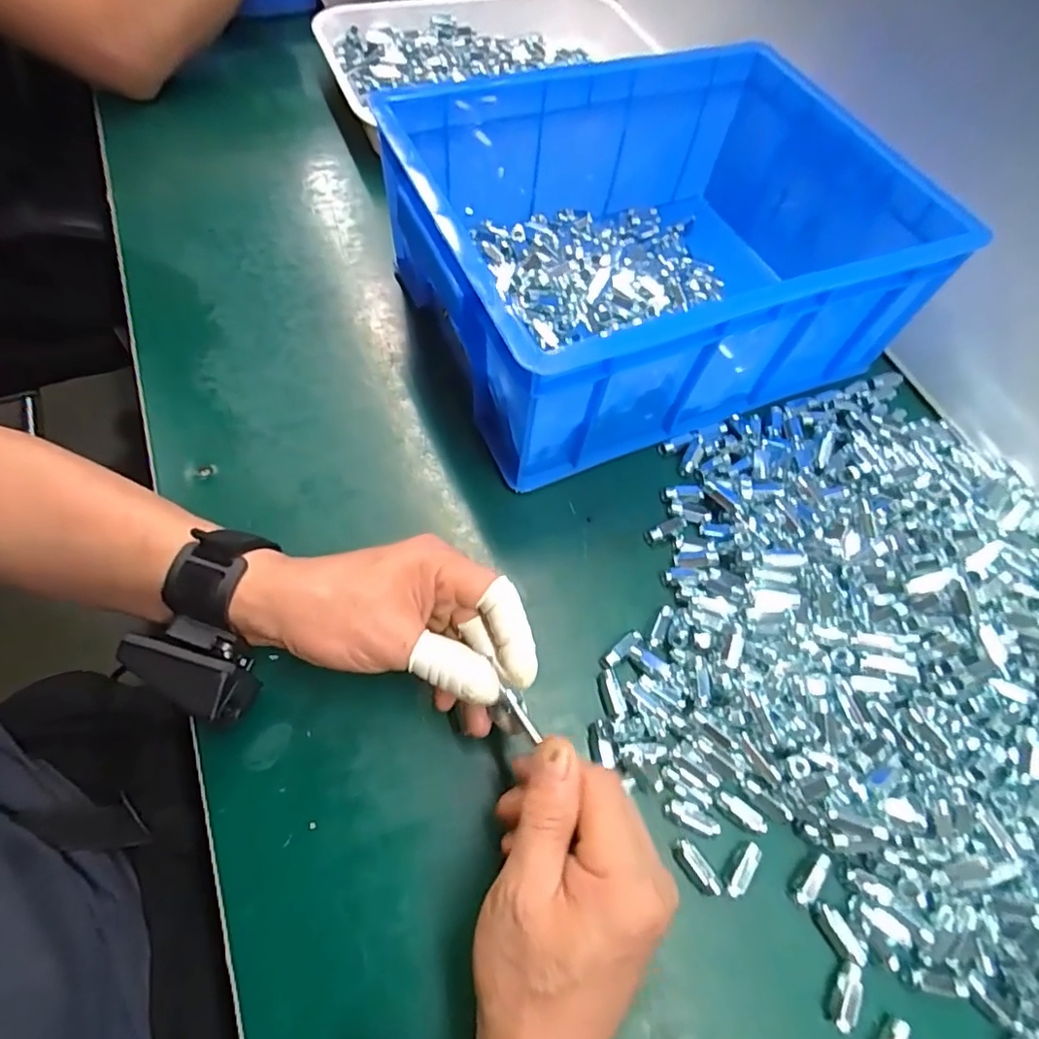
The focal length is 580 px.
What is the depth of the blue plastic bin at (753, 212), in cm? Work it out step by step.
Endpoints: (474, 412), (989, 231)
Real size ~ 41.1 cm
Size in pixels = sqrt((989 - 474)**2 + (412 - 231)**2) = 546 px
Distance = focal length * real size / size in pixels = 580 * 41.1 / 546 = 43.7 cm
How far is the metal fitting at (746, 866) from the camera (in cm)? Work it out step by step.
Endpoints: (754, 842), (730, 897)
Real size ~ 3.1 cm
Size in pixels = sqrt((754 - 730)**2 + (897 - 842)**2) = 60 px
Distance = focal length * real size / size in pixels = 580 * 3.1 / 60 = 30.0 cm
